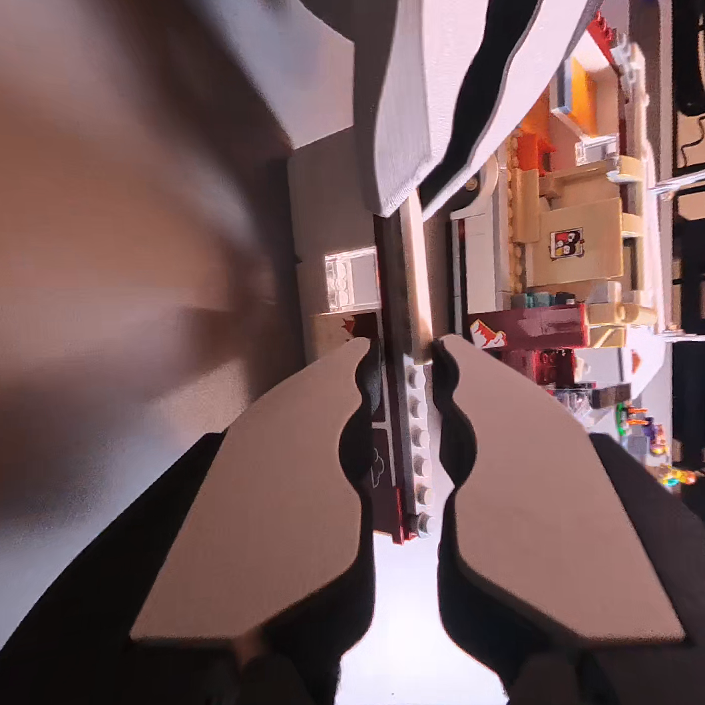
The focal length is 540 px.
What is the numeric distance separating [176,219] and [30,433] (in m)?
0.059

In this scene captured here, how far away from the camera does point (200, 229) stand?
0.144m

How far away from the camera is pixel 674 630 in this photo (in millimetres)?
59

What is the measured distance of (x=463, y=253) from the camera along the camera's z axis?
0.224m

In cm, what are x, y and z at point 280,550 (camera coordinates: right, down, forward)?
(-0.9, 2.7, 7.4)

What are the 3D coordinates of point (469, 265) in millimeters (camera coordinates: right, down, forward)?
(50, -36, 222)

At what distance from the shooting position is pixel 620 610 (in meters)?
0.061

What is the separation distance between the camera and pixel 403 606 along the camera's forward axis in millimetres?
199

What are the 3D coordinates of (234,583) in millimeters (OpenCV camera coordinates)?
(-15, 30, 70)

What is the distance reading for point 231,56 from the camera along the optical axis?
15.4 centimetres

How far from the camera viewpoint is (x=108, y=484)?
12.3cm

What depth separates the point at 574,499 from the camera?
77mm

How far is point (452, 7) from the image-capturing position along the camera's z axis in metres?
0.108
